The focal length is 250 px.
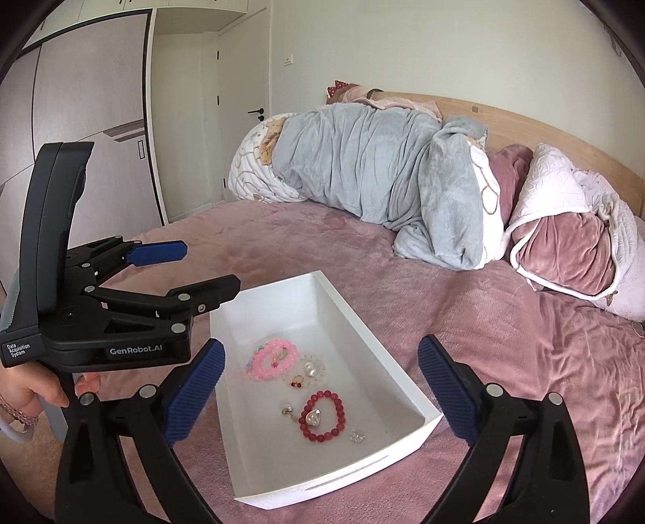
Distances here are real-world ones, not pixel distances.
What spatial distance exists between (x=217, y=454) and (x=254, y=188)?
36.79 inches

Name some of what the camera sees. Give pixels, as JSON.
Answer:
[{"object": "red bead bracelet", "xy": [321, 416]}, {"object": "small red-stone ring", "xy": [297, 381]}, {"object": "pink bead bracelet", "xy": [273, 358]}]

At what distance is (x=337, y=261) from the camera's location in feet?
2.071

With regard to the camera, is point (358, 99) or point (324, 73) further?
point (324, 73)

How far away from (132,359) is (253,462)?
0.187m

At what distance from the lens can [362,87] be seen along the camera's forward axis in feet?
3.606

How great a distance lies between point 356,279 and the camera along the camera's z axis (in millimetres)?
554

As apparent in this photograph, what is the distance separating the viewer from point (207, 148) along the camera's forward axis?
7.271 ft

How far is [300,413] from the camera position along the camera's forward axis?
28.4 centimetres

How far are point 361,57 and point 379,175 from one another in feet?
3.252

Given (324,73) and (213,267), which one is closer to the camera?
(213,267)

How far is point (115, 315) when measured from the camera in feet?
0.286

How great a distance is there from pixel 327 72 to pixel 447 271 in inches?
57.69

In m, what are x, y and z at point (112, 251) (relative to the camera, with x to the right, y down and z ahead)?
(-0.157, -0.013, 0.136)

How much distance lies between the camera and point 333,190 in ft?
2.742

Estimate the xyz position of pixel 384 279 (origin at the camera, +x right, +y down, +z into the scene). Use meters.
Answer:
(0.139, 0.026, 0.541)

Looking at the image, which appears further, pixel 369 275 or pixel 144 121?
pixel 144 121

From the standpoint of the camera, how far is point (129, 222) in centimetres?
141.3
